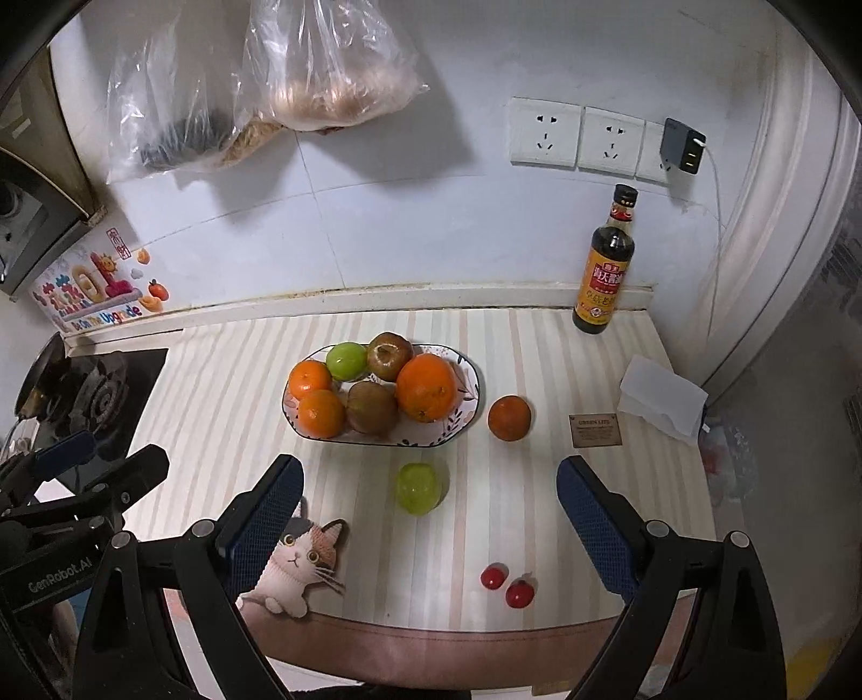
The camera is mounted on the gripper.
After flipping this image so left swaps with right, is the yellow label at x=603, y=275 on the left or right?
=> Left.
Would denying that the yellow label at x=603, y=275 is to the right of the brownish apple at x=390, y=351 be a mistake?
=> Yes.
